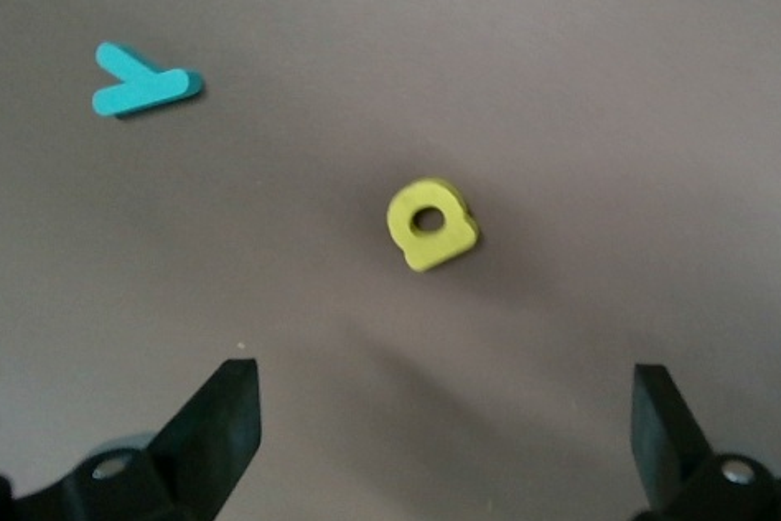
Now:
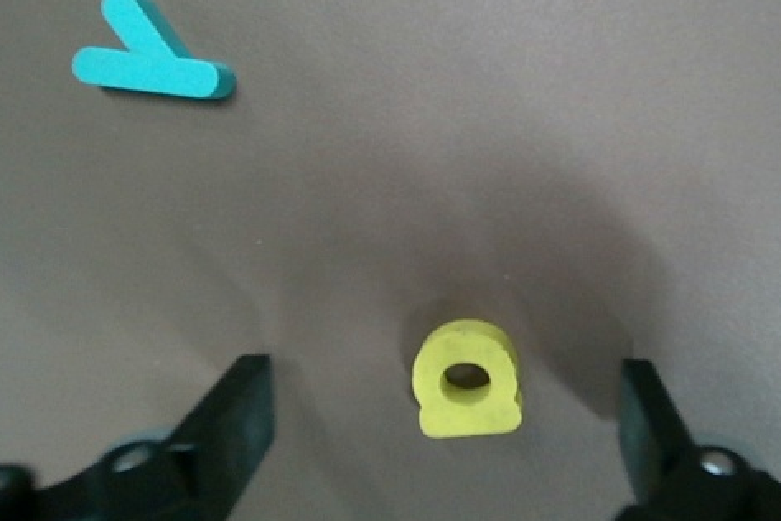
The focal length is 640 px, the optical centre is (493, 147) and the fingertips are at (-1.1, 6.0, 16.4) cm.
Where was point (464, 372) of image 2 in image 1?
[429, 220]
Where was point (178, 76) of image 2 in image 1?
[161, 87]
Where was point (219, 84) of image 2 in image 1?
[190, 82]
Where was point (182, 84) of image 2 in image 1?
[165, 91]
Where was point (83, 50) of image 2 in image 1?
[96, 93]
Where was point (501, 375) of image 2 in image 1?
[449, 206]
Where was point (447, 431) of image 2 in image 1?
[427, 262]
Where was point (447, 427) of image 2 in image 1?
[426, 259]
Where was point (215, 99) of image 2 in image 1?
[191, 96]
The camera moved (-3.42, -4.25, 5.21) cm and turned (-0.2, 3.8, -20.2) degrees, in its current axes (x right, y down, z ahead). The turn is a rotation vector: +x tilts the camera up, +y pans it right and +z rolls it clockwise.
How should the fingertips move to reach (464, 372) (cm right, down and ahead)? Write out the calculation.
Match in image 1: (429, 220)
Lens distortion: small
With the camera's turn undone = (429, 220) rotated by (0.2, -3.8, 20.2) degrees = (365, 184)
Parallax in y = 184 - 372 = -188 px
Pixels from centre = 184 - 147 = 37 px
Depth = (focal length * move down - pixels from centre * move ahead) / parallax = (640 * (-4.25) - 37 * 5.21) / (-188) = (-2720 - 192.77) / (-188) = -2912.77 / (-188) = 15.5 cm
Right of the camera = (x - centre x) * depth / focal length = (464 - 493) * 15.5 / 640 = -0.7 cm
Down from the camera = (y - centre y) * depth / focal length = (372 - 147) * 15.5 / 640 = 5.4 cm
Offset = (right, down, depth) - fingertips = (-0.7, 5.4, 15.5) - (-1.1, 6.0, 16.4) = (0.4, -0.6, -0.9) cm
Would closing now pinch that exact spot? yes
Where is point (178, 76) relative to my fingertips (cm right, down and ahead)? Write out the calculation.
Match in image 1: (161, 87)
Lens distortion: small
With the camera's turn undone = (161, 87) rotated by (0.2, -3.8, 20.2) degrees = (150, -40)
Parallax in y = -40 - 76 = -116 px
Pixels from centre = -40 - 147 = -187 px
Depth = (focal length * move down - pixels from centre * move ahead) / parallax = (640 * (-4.25) - (-187) * 5.21) / (-116) = (-2720 - (-974.27)) / (-116) = -1745.73 / (-116) = 15.0 cm
Right of the camera = (x - centre x) * depth / focal length = (178 - 493) * 15.0 / 640 = -7.4 cm
Down from the camera = (y - centre y) * depth / focal length = (76 - 147) * 15.0 / 640 = -1.7 cm
Offset = (right, down, depth) - fingertips = (-7.4, -1.7, 15.0) - (-1.1, 6.0, 16.4) = (-6.3, -7.7, -1.4) cm
Would closing now pinch that exact spot? no
